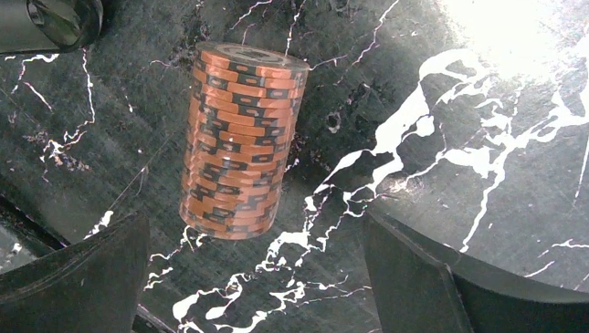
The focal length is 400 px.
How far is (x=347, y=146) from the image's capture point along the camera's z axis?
0.554ft

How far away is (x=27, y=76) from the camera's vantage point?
17.5cm

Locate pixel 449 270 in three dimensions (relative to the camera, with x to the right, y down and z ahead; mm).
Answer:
(33, 22, 87)

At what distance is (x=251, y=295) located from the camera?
0.21 m

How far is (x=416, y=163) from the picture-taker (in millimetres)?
168

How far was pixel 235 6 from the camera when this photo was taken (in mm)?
151

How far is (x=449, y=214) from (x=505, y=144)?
0.120ft

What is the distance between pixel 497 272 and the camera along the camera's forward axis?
3.46 inches

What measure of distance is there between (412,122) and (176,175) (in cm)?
10.9

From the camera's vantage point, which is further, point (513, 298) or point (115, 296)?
point (115, 296)

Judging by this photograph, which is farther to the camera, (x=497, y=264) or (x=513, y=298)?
(x=497, y=264)

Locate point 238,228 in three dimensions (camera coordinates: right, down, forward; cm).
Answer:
(-2.1, 2.3, 14.8)

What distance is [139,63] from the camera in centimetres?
16.5

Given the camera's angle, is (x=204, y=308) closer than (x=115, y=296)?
No

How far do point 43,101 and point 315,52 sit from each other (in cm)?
13.2

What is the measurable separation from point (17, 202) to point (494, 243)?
0.802ft

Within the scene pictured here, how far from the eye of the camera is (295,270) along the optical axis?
0.660ft

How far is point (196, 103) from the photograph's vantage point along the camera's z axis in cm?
13.2

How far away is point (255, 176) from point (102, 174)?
9.9 centimetres

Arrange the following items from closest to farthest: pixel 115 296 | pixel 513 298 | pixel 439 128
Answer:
1. pixel 513 298
2. pixel 115 296
3. pixel 439 128

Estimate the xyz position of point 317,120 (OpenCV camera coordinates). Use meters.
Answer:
(0.009, -0.019, 0.166)

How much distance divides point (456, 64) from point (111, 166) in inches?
6.29

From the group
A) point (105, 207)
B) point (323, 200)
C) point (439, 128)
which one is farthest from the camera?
point (105, 207)
